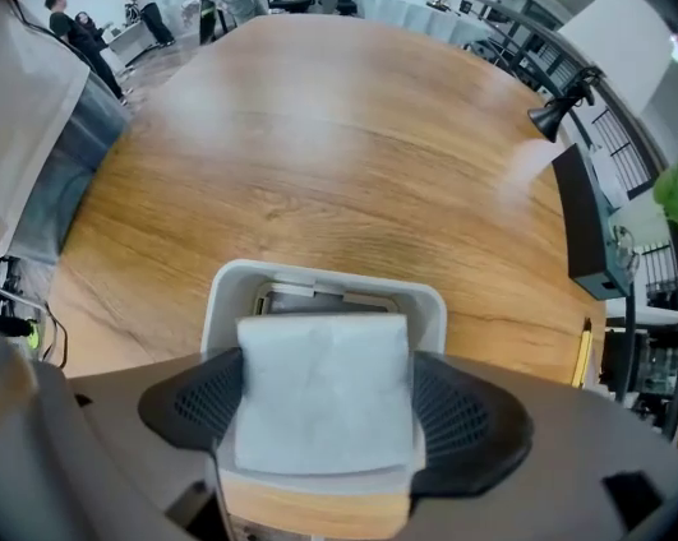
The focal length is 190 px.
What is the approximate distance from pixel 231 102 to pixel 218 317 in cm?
29.3

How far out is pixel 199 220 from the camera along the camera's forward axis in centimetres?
16.4

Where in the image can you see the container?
(304,281)

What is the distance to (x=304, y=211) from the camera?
0.572ft

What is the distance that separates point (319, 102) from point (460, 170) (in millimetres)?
200

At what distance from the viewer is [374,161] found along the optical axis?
0.191 meters

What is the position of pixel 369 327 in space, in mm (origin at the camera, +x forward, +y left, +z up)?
(88, -14, -26)

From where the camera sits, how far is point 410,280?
0.173 m

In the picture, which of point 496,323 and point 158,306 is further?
point 496,323

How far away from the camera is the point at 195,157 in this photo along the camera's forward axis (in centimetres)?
17.5

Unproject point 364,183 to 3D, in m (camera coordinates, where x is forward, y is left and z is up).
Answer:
(0.185, -0.027, 0.089)

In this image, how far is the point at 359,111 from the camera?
0.671ft

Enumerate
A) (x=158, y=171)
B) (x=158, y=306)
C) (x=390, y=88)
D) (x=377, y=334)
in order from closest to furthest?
1. (x=377, y=334)
2. (x=158, y=306)
3. (x=158, y=171)
4. (x=390, y=88)

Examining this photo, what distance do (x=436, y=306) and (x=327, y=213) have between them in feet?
0.403

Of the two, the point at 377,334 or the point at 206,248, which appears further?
the point at 206,248

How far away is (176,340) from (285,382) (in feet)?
0.467

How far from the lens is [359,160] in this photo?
0.623ft

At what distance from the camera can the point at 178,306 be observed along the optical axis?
14.8 cm
